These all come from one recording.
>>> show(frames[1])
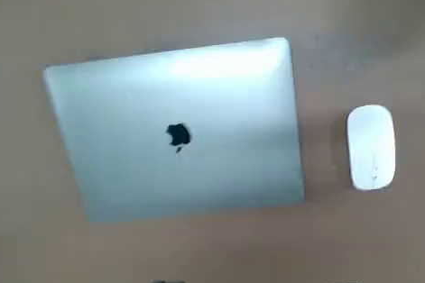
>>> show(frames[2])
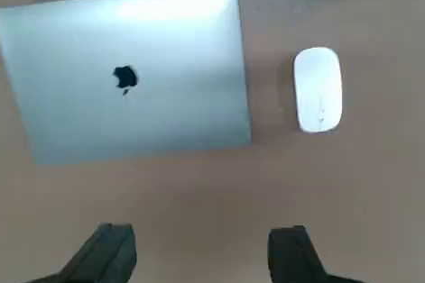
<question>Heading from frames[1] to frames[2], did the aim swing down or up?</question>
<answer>down</answer>
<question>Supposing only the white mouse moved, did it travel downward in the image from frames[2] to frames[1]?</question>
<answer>yes</answer>
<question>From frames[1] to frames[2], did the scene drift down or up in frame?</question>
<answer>up</answer>
